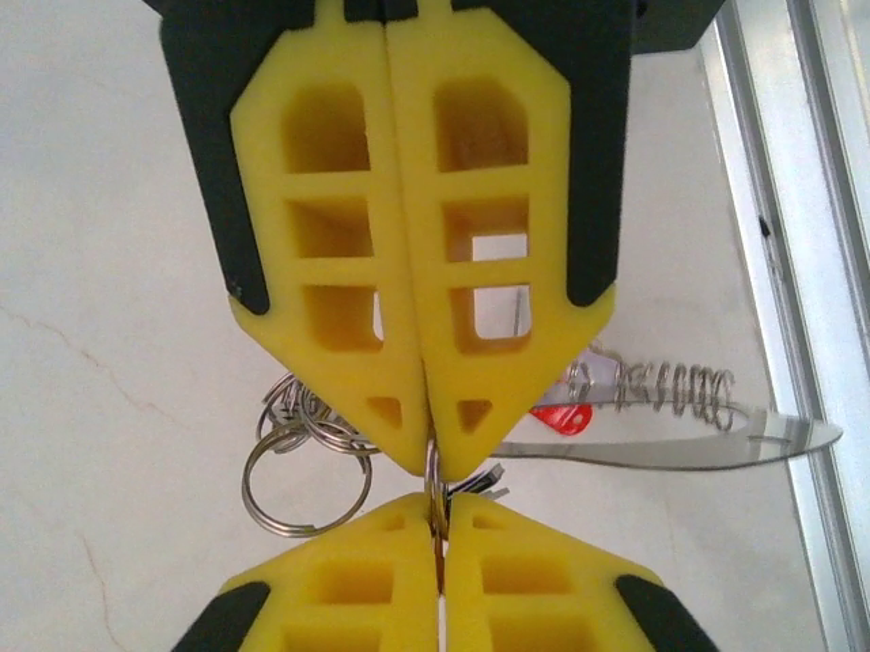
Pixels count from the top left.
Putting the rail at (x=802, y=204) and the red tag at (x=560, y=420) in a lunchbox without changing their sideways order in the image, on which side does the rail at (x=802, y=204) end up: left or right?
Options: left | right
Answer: right
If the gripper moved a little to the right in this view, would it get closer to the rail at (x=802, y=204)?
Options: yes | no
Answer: yes
